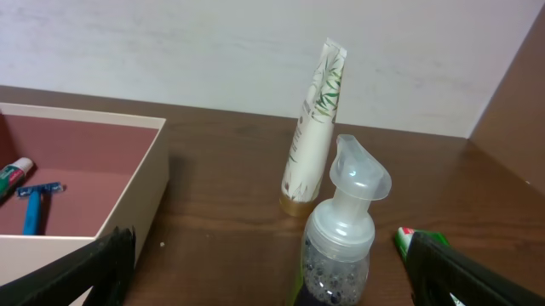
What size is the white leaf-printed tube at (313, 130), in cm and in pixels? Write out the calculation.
True size ≈ 20.7 cm
Endpoints: (293, 215), (335, 43)
Size in the image = √((335 − 293)² + (215 − 43)²) = 177 px
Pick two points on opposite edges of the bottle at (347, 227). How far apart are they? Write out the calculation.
True size ≈ 4.1 cm
Endpoints: (309, 217), (374, 234)
Size in the image = √((374 − 309)² + (234 − 217)²) = 67 px
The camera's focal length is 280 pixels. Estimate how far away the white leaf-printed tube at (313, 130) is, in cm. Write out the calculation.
Depth = focal length × true size ÷ size in the image = 280 × 20.7 ÷ 177 = 32.7 cm
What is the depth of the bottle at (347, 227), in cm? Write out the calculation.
Depth = focal length × true size ÷ size in the image = 280 × 4.1 ÷ 67 = 17.1 cm
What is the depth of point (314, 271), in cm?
16.9
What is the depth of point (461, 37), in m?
0.554
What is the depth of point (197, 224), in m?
0.319
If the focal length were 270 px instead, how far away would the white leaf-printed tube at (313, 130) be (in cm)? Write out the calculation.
Depth = focal length × true size ÷ size in the image = 270 × 20.7 ÷ 177 = 31.6 cm
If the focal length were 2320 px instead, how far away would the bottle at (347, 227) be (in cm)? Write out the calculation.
Depth = focal length × true size ÷ size in the image = 2320 × 4.1 ÷ 67 = 142.0 cm
